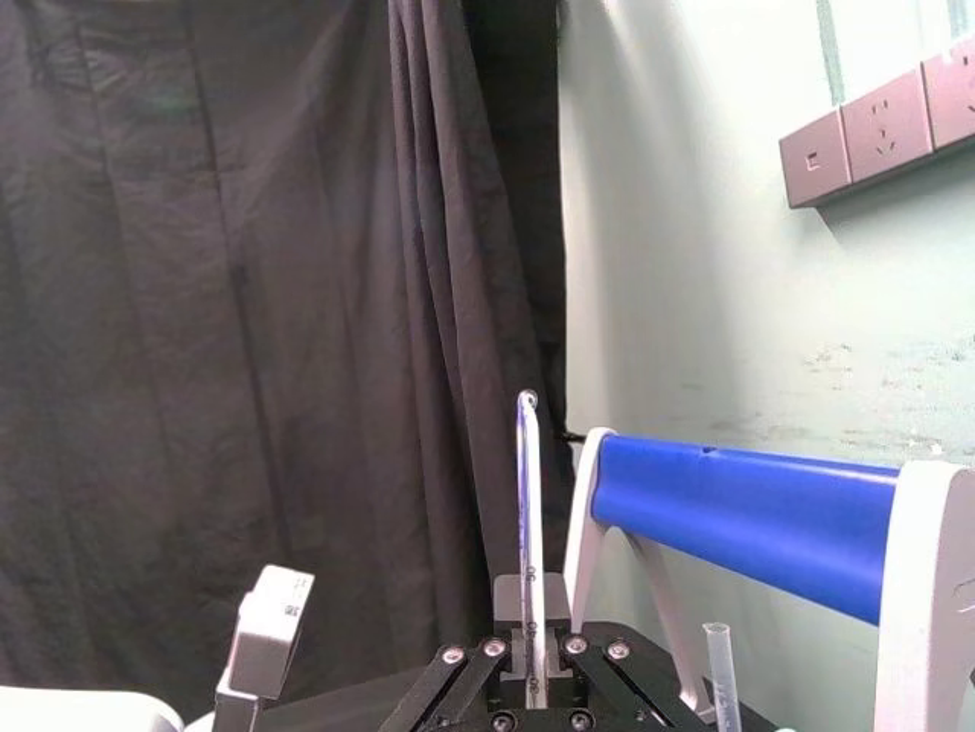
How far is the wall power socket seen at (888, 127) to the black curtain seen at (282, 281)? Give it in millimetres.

I get 958mm.

